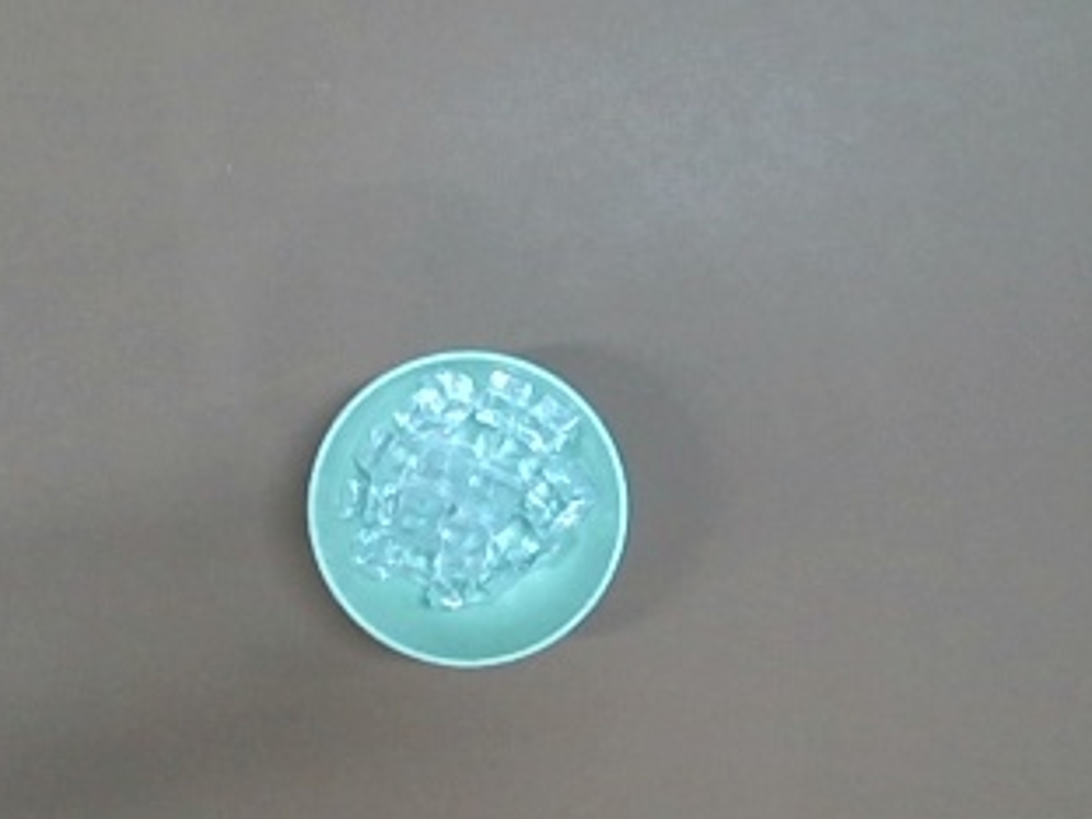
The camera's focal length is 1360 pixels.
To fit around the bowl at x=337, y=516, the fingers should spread fourteen centimetres.
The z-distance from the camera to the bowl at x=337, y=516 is fifty-nine centimetres.
